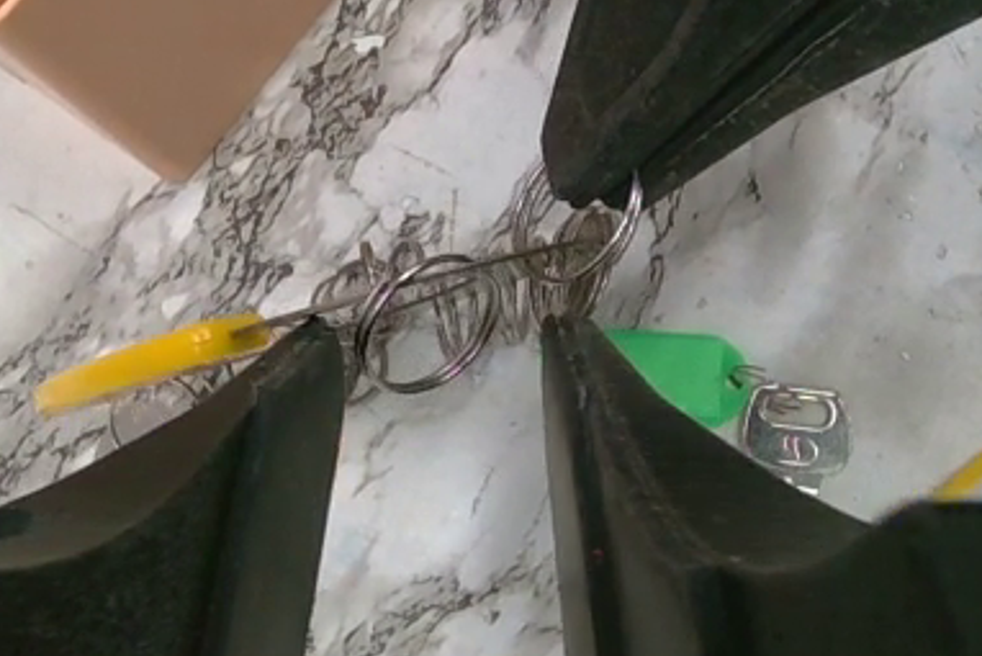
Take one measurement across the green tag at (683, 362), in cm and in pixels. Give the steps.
Physical size ≈ 3.0 cm
Edge pixels: (635, 330), (744, 403)
Size in the image = √((744 - 635)² + (403 - 330)²) = 131 px
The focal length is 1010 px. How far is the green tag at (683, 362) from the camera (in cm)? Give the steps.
Depth = focal length × physical size / size in the image = 1010 × 3.0 / 131 = 23.1 cm
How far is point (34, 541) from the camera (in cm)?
6.9
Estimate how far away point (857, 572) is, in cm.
3.8
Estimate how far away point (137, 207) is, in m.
0.277
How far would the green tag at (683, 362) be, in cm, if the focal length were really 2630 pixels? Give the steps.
Depth = focal length × physical size / size in the image = 2630 × 3.0 / 131 = 60.2 cm
